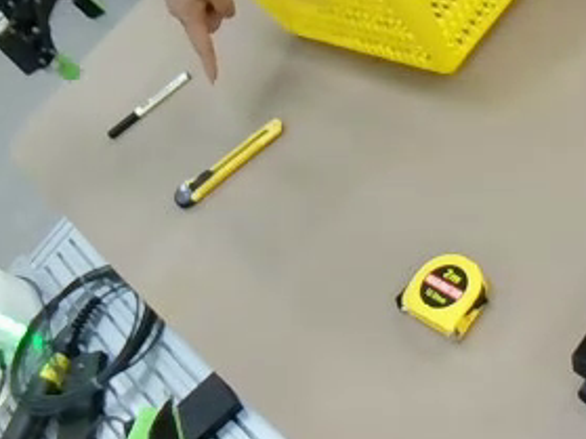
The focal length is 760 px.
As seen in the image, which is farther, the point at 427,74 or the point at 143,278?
the point at 143,278

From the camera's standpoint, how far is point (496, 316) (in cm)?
55.2

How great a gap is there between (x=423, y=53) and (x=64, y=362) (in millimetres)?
637

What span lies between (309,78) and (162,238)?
0.793 ft

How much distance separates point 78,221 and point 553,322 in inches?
24.50

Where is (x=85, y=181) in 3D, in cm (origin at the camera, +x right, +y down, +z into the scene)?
(-27.7, -4.8, 99.0)

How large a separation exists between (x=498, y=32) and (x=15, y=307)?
78.6 centimetres

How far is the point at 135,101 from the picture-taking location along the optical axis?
104.2cm

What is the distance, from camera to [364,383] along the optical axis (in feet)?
1.914

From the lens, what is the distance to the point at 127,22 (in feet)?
4.027

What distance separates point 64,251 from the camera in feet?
3.912

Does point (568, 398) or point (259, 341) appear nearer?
point (568, 398)

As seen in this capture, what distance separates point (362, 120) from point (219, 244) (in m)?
0.191

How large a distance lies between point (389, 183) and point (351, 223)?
0.166 ft

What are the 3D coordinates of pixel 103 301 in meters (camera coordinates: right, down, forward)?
(-0.268, 0.116, 1.054)

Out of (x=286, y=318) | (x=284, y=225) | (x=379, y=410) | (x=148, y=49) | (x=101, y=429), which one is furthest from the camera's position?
(x=148, y=49)

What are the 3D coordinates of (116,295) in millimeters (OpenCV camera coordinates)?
(-247, 106, 1044)

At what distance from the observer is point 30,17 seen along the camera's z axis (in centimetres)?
73.3

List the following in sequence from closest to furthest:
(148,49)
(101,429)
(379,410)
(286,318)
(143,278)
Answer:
(379,410) < (286,318) < (143,278) < (101,429) < (148,49)

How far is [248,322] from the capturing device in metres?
0.686

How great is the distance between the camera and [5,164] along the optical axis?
3334 millimetres

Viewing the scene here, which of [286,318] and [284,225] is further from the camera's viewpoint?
[284,225]

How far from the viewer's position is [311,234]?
70.7 centimetres
